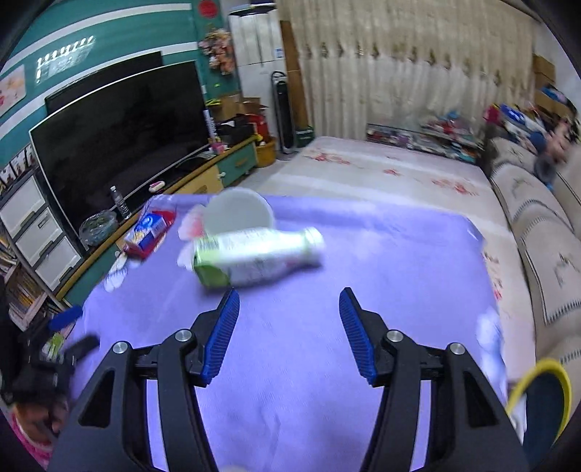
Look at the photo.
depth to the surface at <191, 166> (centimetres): 155.2
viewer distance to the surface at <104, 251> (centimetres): 98.8
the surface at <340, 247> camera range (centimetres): 28.7
